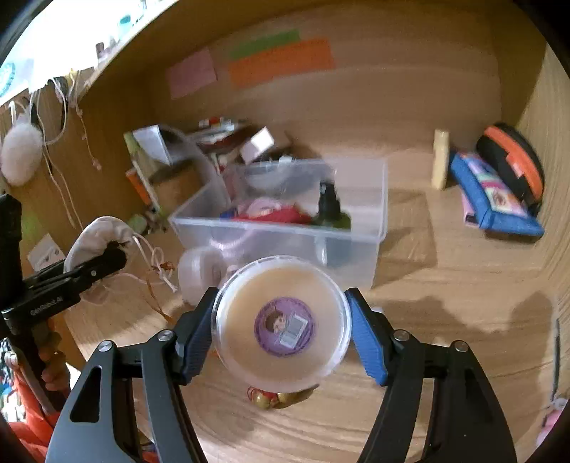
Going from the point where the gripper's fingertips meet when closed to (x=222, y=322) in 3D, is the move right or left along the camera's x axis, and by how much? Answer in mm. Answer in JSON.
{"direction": "left", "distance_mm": 28}

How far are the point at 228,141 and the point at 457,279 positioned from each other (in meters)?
0.390

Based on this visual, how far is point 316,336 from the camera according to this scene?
100mm

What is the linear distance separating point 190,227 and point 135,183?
1.028 feet

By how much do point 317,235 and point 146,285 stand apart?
0.273 metres

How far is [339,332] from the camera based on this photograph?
0.325 ft

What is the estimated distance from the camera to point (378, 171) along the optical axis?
10.53 inches

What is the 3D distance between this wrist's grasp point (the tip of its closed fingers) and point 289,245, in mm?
82

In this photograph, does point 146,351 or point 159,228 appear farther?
point 159,228

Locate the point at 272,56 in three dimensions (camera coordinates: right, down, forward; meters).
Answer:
(-0.018, -0.327, 0.301)

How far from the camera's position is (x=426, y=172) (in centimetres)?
33.8

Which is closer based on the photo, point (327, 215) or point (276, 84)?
point (327, 215)

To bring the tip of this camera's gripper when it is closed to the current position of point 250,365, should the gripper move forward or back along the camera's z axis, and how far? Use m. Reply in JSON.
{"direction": "back", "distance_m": 0.039}

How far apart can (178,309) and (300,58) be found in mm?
435

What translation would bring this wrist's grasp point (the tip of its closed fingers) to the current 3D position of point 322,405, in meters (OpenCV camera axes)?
(0.030, 0.092, 0.001)

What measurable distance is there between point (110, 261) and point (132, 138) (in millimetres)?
313

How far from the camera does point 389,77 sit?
10.28 inches

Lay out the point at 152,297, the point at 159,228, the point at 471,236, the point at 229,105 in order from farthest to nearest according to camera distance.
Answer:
the point at 159,228
the point at 229,105
the point at 152,297
the point at 471,236

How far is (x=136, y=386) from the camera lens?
0.151 meters

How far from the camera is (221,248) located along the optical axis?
0.267 meters

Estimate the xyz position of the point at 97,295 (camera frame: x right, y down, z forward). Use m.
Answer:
(-0.161, 0.051, 0.137)

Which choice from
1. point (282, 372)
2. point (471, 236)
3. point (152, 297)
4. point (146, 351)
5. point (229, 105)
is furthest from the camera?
point (229, 105)

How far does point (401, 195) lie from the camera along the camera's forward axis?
0.317 metres

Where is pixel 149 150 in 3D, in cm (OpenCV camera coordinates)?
(-24.8, -16.0, 33.3)

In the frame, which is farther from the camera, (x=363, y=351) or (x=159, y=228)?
(x=159, y=228)

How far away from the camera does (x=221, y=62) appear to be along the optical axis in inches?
12.93
